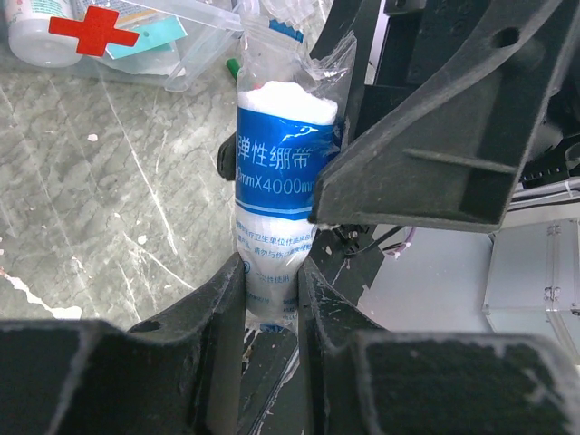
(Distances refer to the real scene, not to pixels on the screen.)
* **dist pixel [60, 192] to pixel [66, 283]:** 7.0 centimeters
* **nearer to lens (pixel [48, 235] / pixel [470, 256]):** pixel [48, 235]
* **distance camera to pixel [159, 34]:** 27.4 centimeters
* **pixel [60, 192] depth (from camera):** 27.2 centimeters
